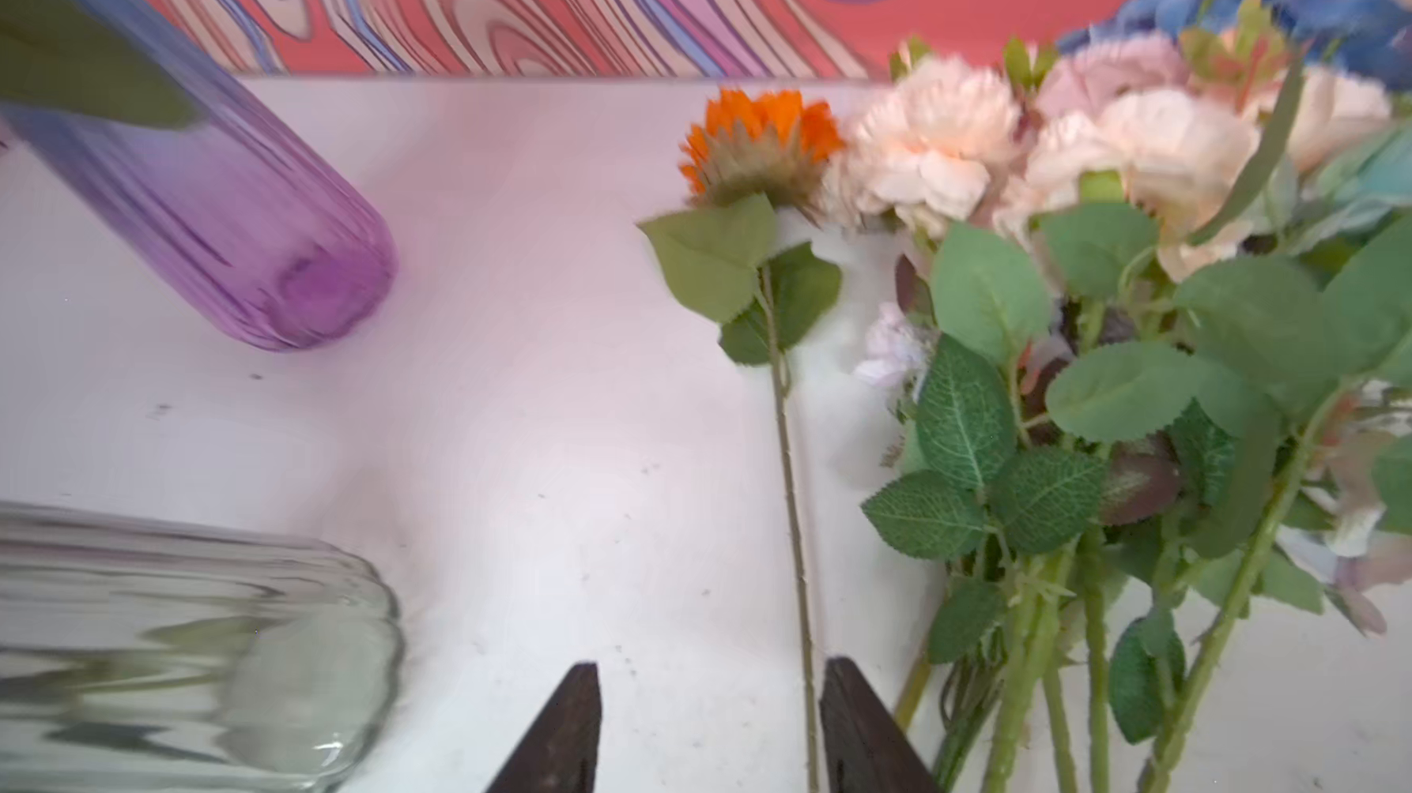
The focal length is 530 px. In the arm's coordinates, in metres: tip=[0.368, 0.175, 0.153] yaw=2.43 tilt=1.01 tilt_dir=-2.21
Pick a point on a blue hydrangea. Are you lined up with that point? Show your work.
Blue hydrangea: at (1297, 1)
Going straight down, the gripper lands at: (743, 706)
Error right in the picture ≈ 0.254 m
Error up in the picture ≈ 0.245 m
Picture right, in the arm's axes = (cos(yaw), sin(yaw)) = (cos(2.43), sin(2.43)) = (-0.757, 0.653)
Picture up, in the arm's axes = (-sin(yaw), cos(yaw)) = (-0.653, -0.757)
Move = error right * picture right + error up * picture up = 0.254 * (-0.757, 0.653) + 0.245 * (-0.653, -0.757) = (-0.352, -0.020) m
Goal = tip + move = (0.368, 0.175) + (-0.352, -0.020) = (0.016, 0.155) m
Distance to move = sqrt((-0.352)^2 + (-0.020)^2) = 0.353 m
Lined up (within 0.02 m)? 0.353 >= 0.02, so no
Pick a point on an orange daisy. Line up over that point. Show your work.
Orange daisy: at (755, 129)
Going straight down, the gripper lands at: (743, 706)
Error right in the picture ≈ 0.018 m
Error up in the picture ≈ 0.250 m
Picture right, in the arm's axes = (cos(yaw), sin(yaw)) = (cos(2.43), sin(2.43)) = (-0.757, 0.653)
Picture up, in the arm's axes = (-sin(yaw), cos(yaw)) = (-0.653, -0.757)
Move = error right * picture right + error up * picture up = 0.018 * (-0.757, 0.653) + 0.250 * (-0.653, -0.757) = (-0.177, -0.177) m
Goal = tip + move = (0.368, 0.175) + (-0.177, -0.177) = (0.191, -0.002) m
Distance to move = sqrt((-0.177)^2 + (-0.177)^2) = 0.250 m
Lined up to begin with (within 0.02 m)? 0.250 >= 0.02, so no
